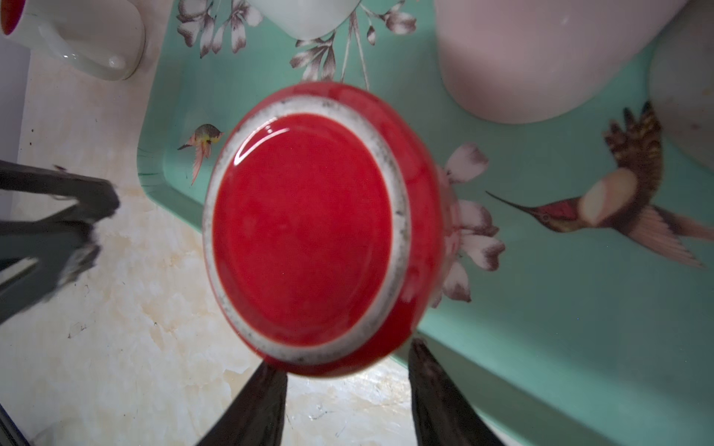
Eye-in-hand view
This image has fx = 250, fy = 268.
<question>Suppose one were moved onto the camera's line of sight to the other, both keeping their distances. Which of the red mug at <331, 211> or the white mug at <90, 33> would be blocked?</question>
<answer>the white mug</answer>
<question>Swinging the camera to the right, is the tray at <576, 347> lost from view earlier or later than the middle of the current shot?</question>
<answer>later</answer>
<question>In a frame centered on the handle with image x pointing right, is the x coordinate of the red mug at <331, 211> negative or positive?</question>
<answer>positive</answer>
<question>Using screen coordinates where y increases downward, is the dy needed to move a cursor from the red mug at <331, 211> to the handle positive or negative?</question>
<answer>negative</answer>
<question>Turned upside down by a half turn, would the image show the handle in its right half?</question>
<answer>yes</answer>
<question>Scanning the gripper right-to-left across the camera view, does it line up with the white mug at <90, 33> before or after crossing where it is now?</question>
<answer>after</answer>
